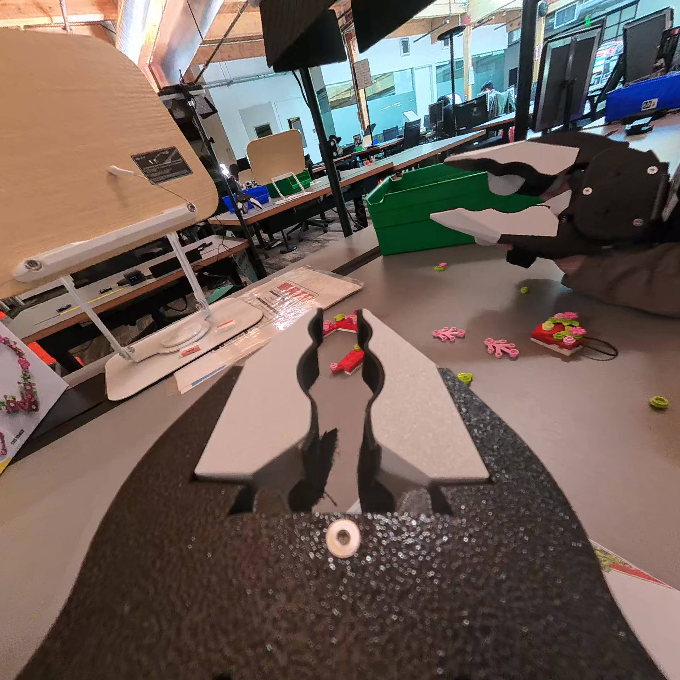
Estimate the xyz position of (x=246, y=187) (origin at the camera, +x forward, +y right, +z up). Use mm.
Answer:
(3492, -1147, 1866)

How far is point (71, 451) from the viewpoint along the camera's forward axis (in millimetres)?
298

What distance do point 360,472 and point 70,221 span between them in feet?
1.340

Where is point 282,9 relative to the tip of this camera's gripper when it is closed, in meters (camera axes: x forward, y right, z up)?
(0.247, -0.081, 0.447)

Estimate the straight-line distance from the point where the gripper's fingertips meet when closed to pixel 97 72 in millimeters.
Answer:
488

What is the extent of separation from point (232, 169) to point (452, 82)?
3.519 m

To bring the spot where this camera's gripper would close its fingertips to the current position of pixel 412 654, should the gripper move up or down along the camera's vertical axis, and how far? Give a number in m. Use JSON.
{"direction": "down", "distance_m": 0.057}

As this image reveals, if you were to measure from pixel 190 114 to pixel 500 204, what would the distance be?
1.519 metres

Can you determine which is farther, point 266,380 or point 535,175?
point 535,175

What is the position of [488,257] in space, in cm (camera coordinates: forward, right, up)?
(41.3, 21.5, 12.0)

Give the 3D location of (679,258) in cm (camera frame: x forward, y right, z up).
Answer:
(21.5, 25.6, 6.2)

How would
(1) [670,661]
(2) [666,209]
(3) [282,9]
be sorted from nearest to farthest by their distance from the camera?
(1) [670,661], (2) [666,209], (3) [282,9]

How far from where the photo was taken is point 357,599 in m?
0.043

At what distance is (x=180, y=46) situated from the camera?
379.2cm

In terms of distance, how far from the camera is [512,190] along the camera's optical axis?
27.8 cm

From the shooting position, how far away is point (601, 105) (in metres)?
2.797

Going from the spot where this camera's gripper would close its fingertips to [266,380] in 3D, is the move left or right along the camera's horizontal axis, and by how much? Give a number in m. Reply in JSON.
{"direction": "left", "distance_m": 0.023}

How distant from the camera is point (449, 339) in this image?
0.285 meters

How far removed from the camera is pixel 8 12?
3216mm

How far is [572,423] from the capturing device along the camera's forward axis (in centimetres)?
18.7

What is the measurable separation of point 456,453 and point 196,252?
5.576 feet

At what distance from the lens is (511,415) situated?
0.202 metres

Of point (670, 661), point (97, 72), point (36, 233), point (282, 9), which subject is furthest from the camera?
point (282, 9)

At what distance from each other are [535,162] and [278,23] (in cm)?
43.4

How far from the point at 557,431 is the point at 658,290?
156mm

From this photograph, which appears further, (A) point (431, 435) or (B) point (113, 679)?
(A) point (431, 435)
